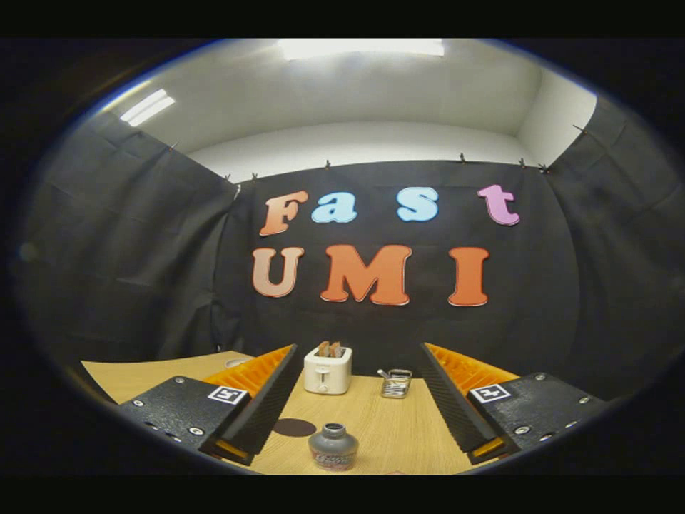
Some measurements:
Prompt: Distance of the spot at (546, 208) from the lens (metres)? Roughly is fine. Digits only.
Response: 0.81

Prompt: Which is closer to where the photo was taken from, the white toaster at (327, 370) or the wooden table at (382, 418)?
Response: wooden table

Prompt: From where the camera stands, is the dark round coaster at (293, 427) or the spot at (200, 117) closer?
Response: dark round coaster at (293, 427)

